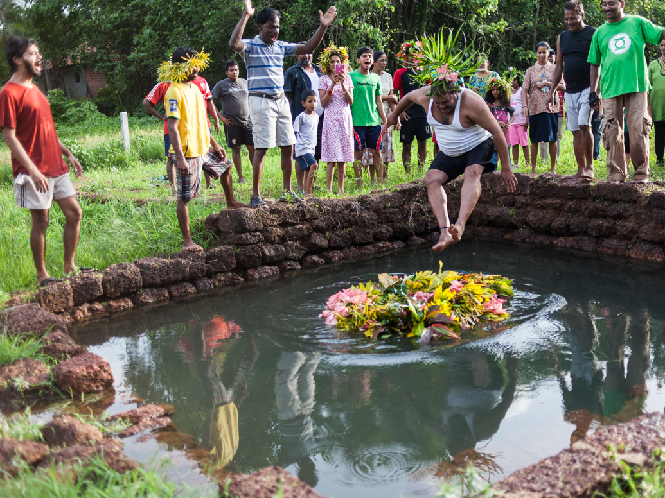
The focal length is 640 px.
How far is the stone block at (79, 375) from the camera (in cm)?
421.5
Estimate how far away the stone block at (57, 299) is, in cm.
570.7
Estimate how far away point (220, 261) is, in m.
6.973
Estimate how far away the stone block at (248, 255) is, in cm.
720.3
